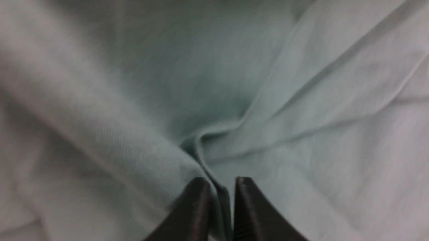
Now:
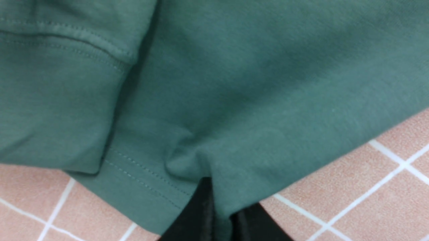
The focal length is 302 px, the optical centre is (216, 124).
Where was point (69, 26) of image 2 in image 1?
out of view
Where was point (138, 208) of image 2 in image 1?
out of view
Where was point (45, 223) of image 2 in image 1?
out of view
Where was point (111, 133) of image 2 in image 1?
out of view
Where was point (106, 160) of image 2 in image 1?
out of view
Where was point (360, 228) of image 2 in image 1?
out of view
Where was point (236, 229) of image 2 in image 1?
on the gripper
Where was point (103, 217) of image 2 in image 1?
out of view
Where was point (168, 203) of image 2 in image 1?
out of view
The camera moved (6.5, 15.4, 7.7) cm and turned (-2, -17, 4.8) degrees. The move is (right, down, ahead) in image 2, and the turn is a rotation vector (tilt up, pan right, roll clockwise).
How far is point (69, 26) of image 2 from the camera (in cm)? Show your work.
Same point in image 1: out of view, so can't triangulate
Depth ≈ 11.6 cm
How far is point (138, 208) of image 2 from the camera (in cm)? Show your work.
Same point in image 1: out of view, so can't triangulate
Depth ≈ 14.6 cm
